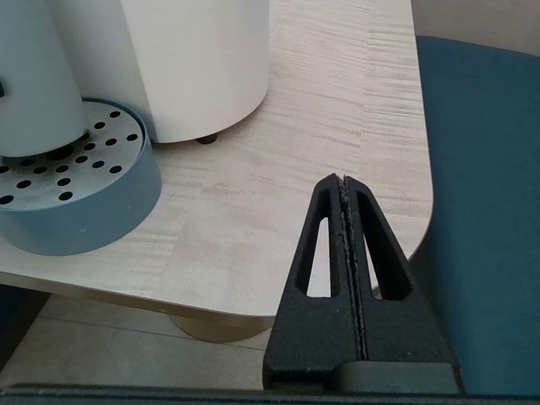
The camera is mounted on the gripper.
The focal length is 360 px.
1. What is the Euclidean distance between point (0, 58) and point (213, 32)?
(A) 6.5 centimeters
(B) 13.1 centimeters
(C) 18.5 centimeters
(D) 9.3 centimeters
(B)
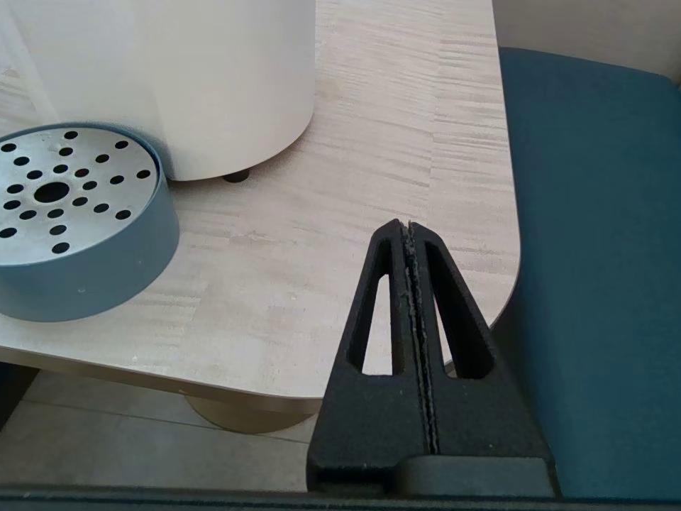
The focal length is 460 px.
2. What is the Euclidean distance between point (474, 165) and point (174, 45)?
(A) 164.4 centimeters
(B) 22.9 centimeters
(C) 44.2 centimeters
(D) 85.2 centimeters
(B)
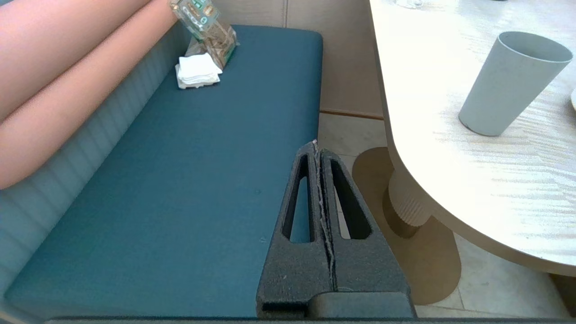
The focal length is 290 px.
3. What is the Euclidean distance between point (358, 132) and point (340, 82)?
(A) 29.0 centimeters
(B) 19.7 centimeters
(A)
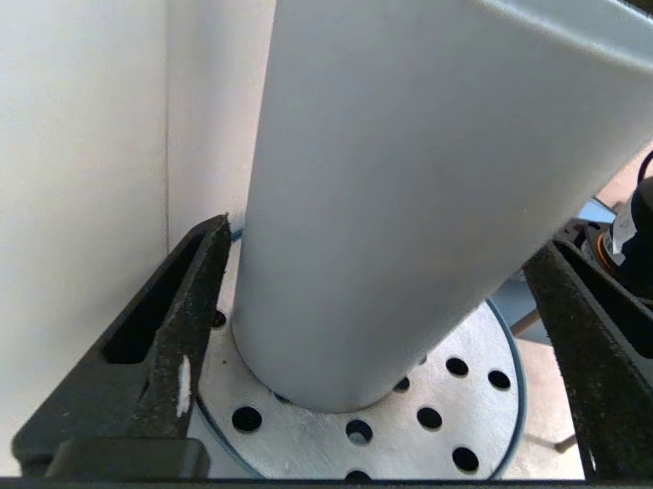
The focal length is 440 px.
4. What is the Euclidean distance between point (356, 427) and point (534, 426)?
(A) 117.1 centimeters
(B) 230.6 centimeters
(A)
